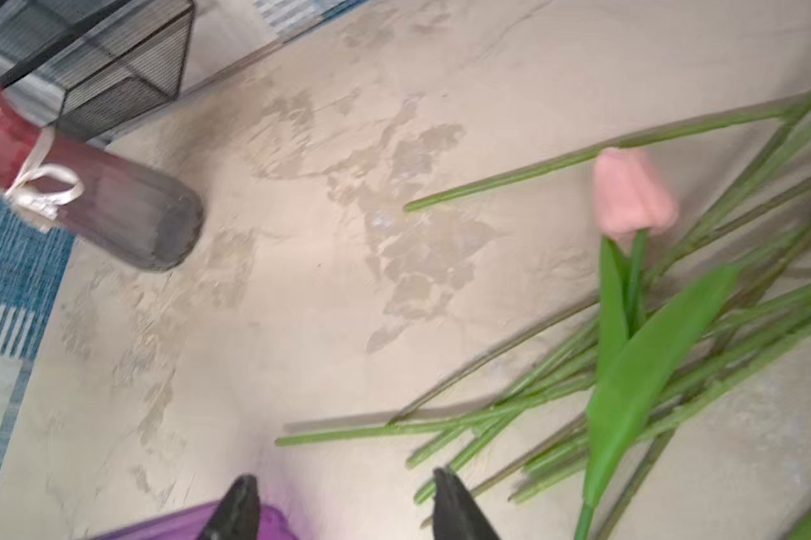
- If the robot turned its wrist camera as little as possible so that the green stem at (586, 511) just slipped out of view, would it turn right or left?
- left
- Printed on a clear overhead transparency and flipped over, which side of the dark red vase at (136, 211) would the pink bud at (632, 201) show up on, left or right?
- left
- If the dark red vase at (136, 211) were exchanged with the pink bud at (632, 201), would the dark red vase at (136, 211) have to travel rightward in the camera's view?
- yes
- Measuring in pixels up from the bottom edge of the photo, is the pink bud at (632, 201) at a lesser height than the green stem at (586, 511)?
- no
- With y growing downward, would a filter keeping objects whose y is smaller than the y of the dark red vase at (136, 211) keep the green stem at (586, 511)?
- no
